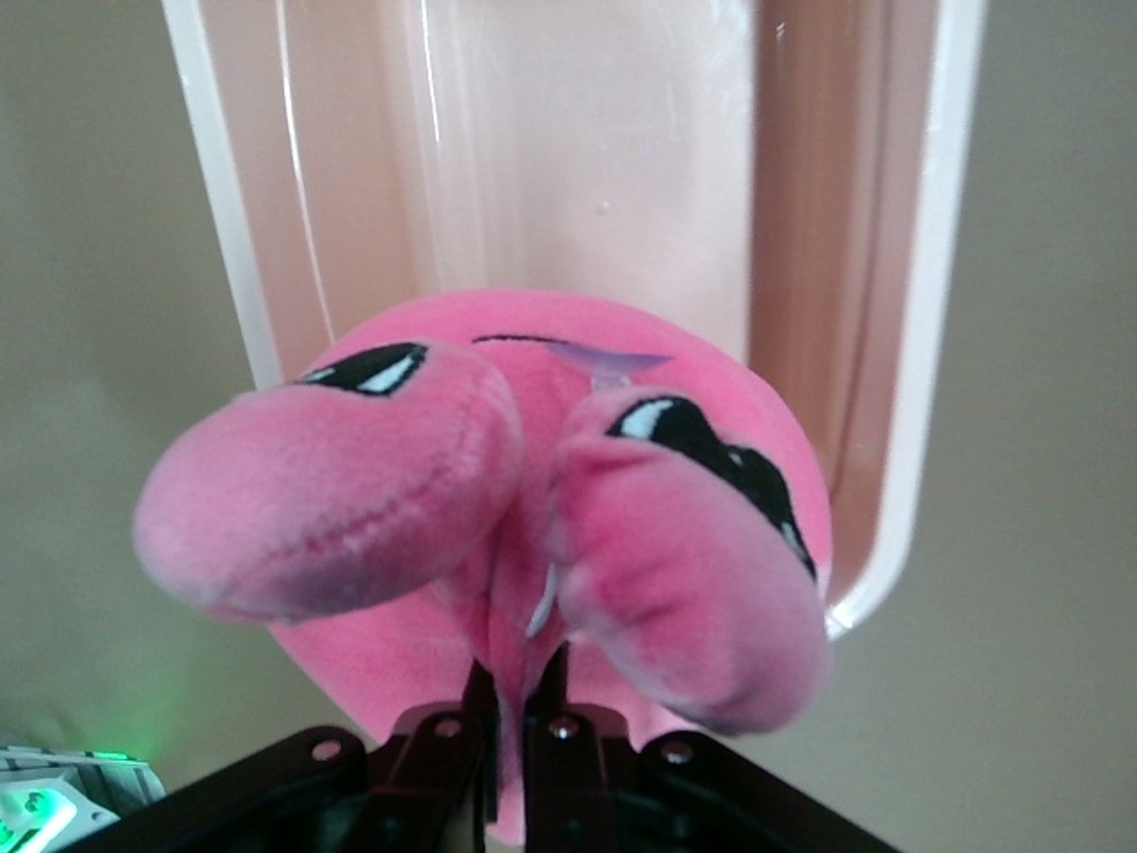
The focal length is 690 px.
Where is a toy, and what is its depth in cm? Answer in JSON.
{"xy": [503, 475], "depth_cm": 12.0}
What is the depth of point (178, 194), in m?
0.371
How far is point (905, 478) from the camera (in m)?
0.245
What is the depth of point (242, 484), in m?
0.101
